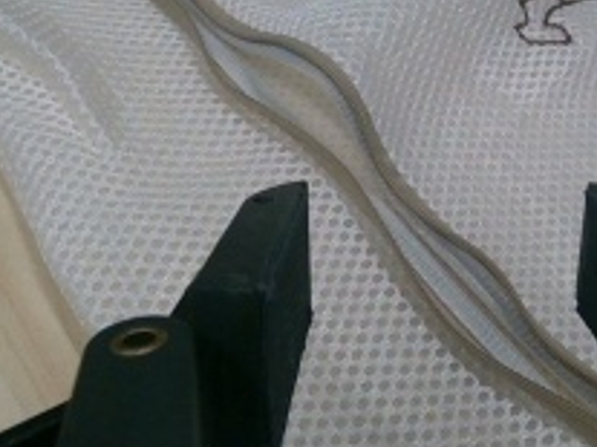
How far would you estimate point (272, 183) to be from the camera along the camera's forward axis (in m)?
0.181

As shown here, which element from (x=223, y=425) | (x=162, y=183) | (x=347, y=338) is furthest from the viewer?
(x=162, y=183)

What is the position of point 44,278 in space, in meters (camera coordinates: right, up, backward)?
(-0.064, -0.014, -0.174)

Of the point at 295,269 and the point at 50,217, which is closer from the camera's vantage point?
the point at 295,269

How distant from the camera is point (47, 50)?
19.8 cm

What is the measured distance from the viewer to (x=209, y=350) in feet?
0.241

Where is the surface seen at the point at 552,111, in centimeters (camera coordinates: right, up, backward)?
(8.4, 3.7, -19.6)

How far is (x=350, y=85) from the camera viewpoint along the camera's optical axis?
0.183m

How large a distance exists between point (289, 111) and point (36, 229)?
0.076 metres

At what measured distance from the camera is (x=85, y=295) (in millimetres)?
165

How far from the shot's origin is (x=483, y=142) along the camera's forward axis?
0.620ft

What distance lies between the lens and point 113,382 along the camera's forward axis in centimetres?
6.3

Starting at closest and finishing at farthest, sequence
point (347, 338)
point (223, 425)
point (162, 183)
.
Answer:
point (223, 425) → point (347, 338) → point (162, 183)

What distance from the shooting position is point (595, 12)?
218mm

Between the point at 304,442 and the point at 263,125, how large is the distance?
9.2 centimetres

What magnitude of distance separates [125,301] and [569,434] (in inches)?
4.44

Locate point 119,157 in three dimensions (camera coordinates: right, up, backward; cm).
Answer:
(-4.9, 1.9, -18.6)

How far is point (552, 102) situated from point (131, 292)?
14.2cm

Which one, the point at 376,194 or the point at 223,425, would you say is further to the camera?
the point at 376,194

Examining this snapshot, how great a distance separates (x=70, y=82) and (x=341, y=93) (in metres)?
0.081

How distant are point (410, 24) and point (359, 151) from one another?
0.160 feet

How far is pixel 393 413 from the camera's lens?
150 millimetres

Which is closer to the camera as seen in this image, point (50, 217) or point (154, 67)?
point (50, 217)
